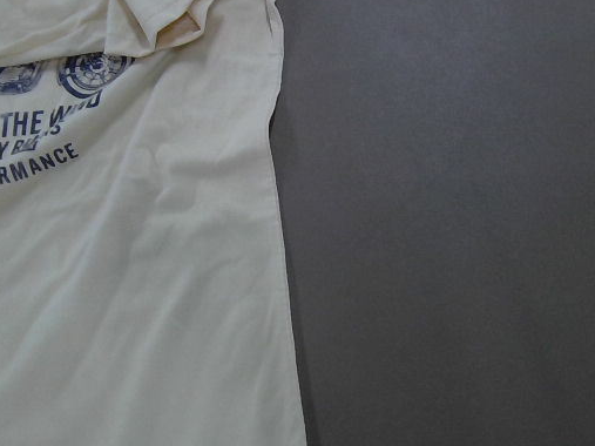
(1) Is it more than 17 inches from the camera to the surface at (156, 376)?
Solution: nope
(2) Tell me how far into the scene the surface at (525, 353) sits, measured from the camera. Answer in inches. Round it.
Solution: around 10 inches
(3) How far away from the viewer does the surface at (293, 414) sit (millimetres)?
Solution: around 257 millimetres
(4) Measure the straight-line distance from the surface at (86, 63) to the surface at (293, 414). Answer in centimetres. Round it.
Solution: around 25 centimetres
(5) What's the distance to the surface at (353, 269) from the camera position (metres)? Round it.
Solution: around 0.28 metres
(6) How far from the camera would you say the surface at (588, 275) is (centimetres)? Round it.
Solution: around 26 centimetres
